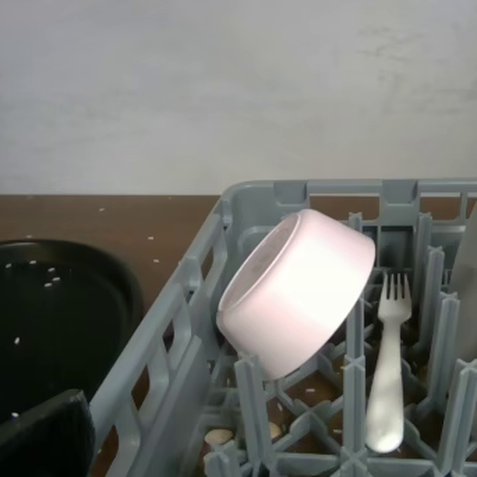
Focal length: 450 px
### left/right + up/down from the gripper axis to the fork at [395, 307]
Go 0.068 meters to the right and 0.116 meters down.

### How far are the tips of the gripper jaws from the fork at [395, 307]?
Around 0.268 meters, I'd say.

